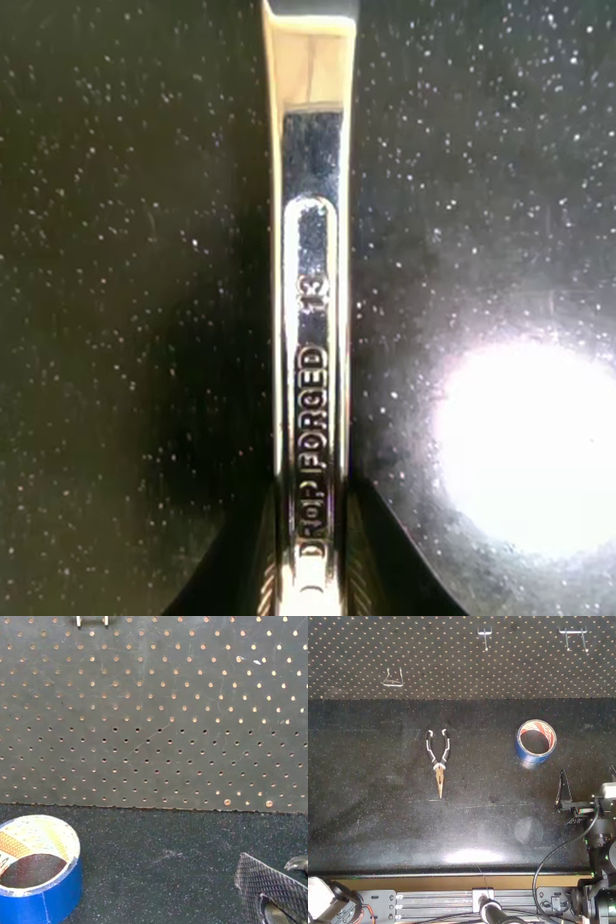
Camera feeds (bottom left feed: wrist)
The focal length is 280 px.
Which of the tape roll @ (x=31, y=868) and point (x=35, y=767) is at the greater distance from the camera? point (x=35, y=767)
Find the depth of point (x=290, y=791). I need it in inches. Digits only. 14.8
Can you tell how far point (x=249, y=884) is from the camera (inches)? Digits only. 3.8
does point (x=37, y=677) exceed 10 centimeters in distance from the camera Yes
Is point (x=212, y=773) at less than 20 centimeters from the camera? No
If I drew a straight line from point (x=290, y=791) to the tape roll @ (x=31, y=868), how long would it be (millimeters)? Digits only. 316
